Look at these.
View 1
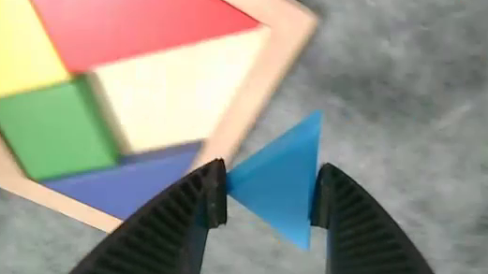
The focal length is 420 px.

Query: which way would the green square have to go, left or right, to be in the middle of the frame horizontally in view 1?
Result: Right
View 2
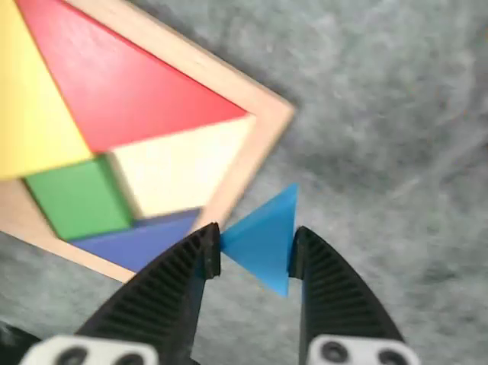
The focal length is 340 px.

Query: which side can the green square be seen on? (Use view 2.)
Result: Left
